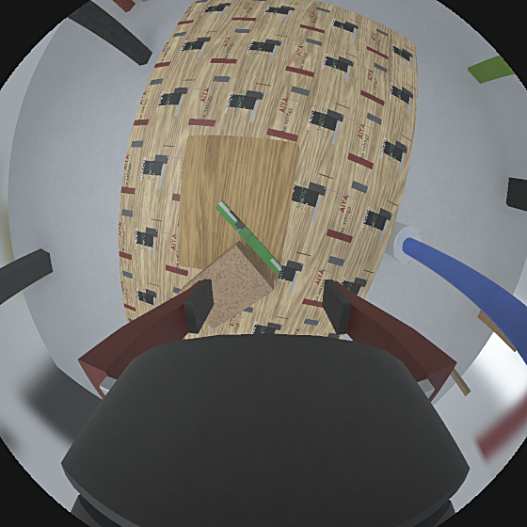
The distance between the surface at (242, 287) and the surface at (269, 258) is 8.2 cm.
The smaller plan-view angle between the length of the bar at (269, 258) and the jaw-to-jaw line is 49°.
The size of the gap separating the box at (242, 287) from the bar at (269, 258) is 1.0 cm.
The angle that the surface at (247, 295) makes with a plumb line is 90°.
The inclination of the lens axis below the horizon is 69°.
